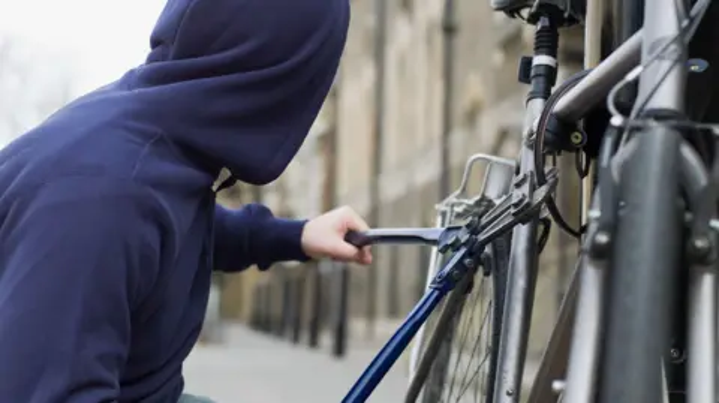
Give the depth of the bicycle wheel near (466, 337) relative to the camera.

roughly 365.9 centimeters

